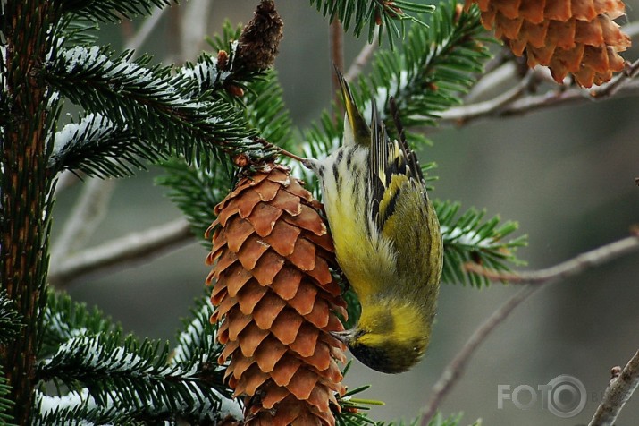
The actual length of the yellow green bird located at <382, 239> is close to 12.5 centimetres.
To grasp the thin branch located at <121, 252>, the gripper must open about 1.5 centimetres.
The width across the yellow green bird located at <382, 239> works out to 4.3 centimetres.
